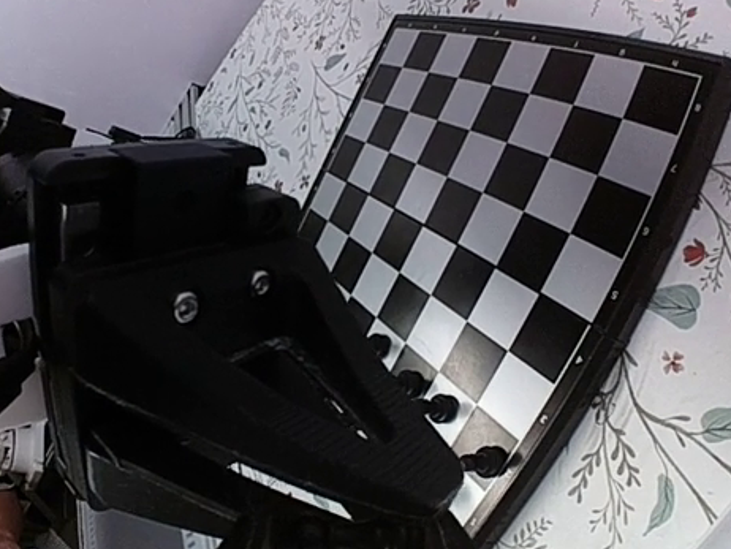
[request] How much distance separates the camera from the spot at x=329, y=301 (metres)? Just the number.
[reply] 0.129
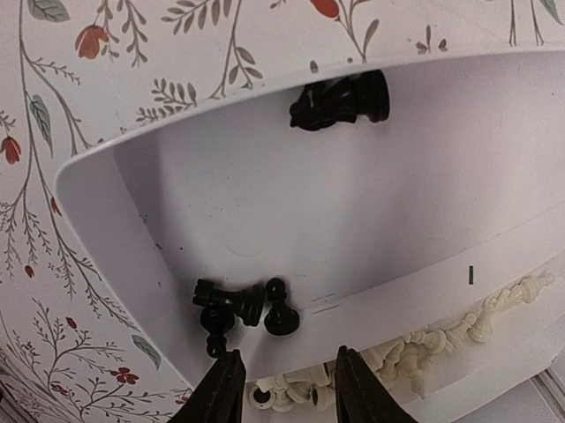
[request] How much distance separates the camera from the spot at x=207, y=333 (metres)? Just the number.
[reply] 0.122
